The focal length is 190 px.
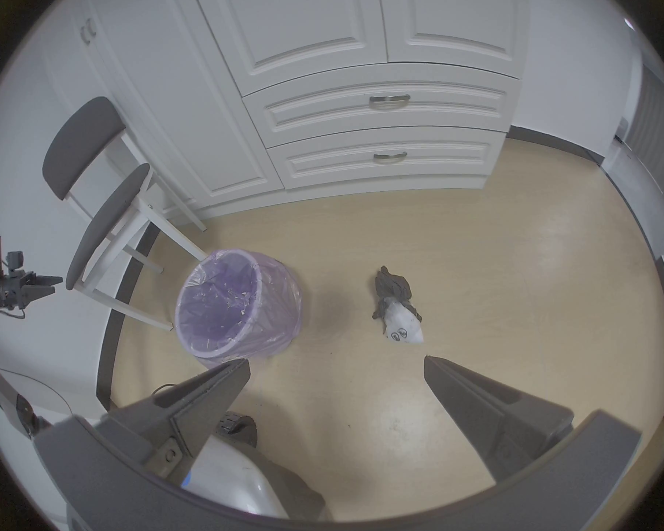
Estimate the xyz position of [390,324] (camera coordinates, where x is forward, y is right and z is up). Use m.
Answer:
(0.429, 0.138, -0.140)

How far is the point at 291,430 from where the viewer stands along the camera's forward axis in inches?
15.12

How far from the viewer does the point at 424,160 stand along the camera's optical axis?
55.2cm

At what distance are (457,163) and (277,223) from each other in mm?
707

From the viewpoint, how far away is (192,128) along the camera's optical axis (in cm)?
45.7

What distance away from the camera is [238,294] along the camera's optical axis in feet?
1.421

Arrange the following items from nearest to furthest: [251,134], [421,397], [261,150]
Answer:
[421,397], [251,134], [261,150]

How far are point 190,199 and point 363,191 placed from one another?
796 mm

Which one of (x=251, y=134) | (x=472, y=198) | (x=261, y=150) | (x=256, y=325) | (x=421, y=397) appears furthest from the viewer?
(x=472, y=198)

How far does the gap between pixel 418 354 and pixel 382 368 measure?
9.5 cm

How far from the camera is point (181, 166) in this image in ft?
1.910

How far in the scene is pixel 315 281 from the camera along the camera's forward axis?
579 millimetres

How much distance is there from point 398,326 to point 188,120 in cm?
86.8

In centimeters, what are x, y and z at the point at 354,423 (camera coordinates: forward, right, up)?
(37.1, 5.3, -37.8)

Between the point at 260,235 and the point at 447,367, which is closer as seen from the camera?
the point at 447,367

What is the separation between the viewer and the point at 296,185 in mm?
694

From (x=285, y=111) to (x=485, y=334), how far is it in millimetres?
822

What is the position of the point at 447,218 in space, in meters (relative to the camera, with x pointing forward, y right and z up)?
(0.590, 0.403, 0.164)

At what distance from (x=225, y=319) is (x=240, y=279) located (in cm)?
11.5

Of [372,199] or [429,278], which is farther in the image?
[372,199]

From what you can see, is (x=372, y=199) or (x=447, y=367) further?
(x=372, y=199)

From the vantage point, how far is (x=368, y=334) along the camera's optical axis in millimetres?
473

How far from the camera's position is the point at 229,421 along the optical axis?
330 millimetres
